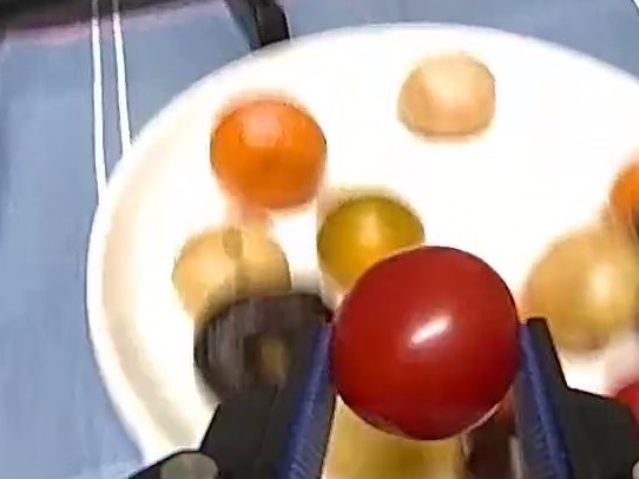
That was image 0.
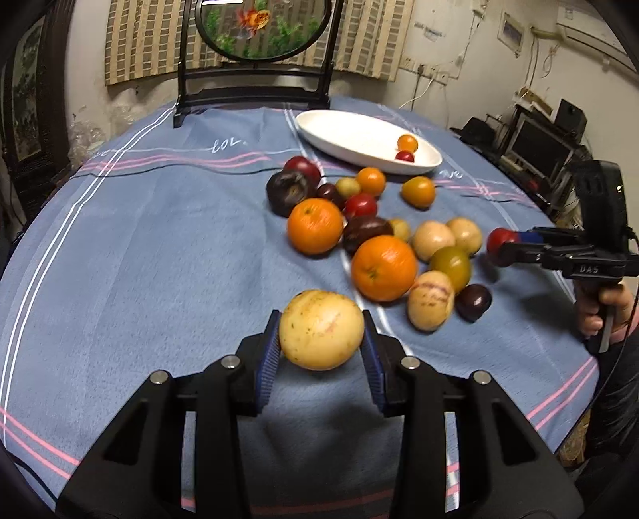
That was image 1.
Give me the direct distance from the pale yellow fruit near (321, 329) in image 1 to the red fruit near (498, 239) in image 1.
19.4 cm
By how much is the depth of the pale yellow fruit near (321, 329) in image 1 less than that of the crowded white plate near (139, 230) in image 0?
14.6 cm
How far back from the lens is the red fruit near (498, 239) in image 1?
18.4 cm
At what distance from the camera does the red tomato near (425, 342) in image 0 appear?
10.9 cm
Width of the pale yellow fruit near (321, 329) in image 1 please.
3.6 cm
